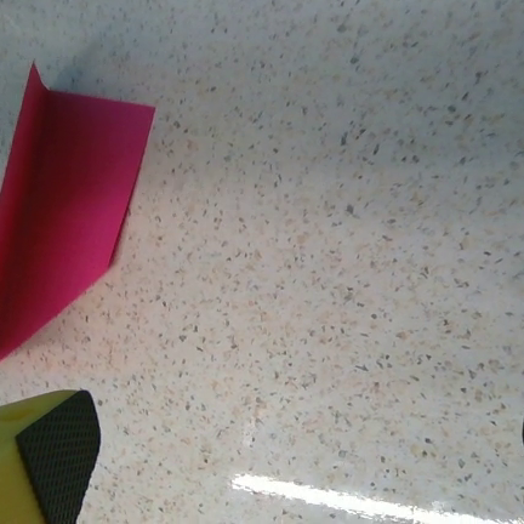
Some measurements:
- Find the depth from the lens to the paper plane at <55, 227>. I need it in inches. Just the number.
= 11.5
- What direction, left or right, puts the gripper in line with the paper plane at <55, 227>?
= left
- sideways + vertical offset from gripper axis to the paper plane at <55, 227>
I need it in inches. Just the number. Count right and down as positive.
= (-6.2, 2.0)
